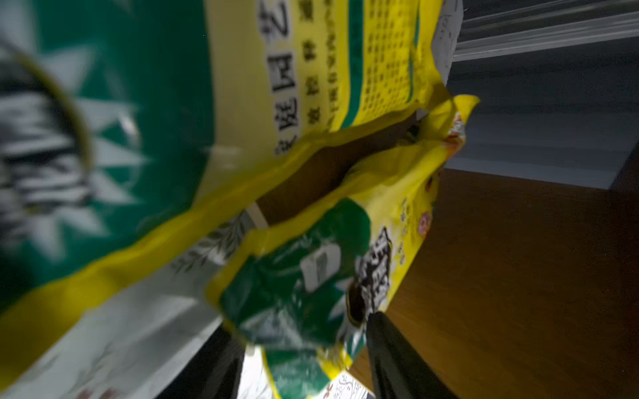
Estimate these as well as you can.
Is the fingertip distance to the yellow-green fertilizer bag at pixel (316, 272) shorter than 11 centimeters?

yes

